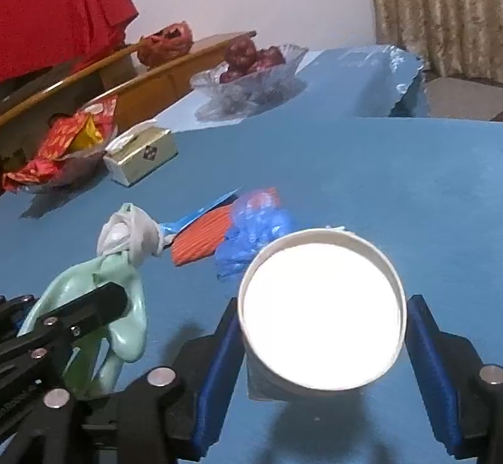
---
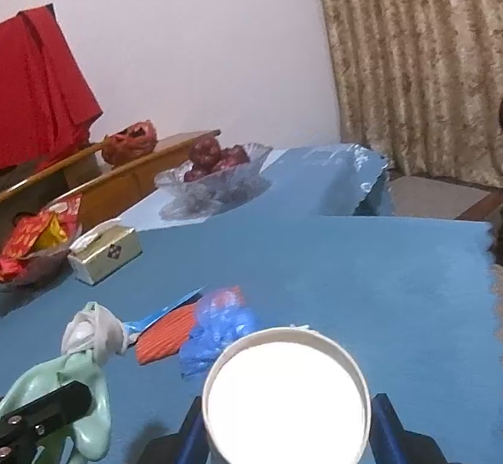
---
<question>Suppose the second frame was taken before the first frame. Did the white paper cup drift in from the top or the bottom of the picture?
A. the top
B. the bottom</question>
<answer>B</answer>
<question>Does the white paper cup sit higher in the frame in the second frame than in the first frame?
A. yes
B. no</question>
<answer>B</answer>
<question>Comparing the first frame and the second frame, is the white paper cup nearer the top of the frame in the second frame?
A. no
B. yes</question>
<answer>A</answer>
